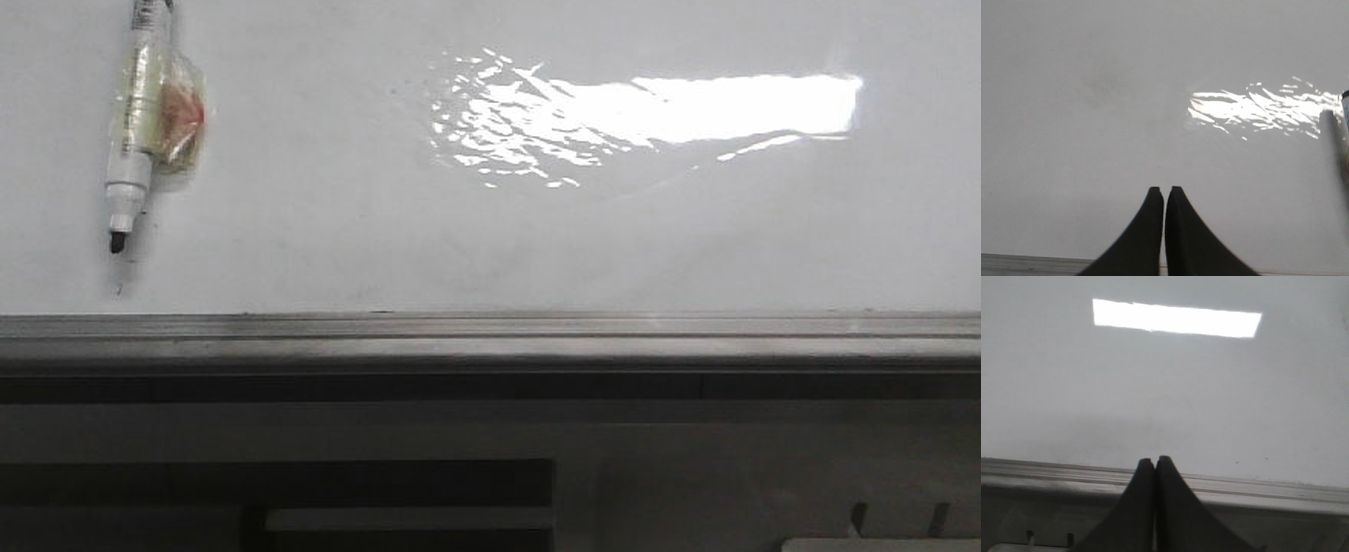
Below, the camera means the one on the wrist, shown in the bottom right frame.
1. offset fingertips→the edge strip at (1264, 488), gripper frame, all three axes
(Unit: centimetres) Just the number. Count right and down and forward as positive.
(7.6, 6.1, 7.5)
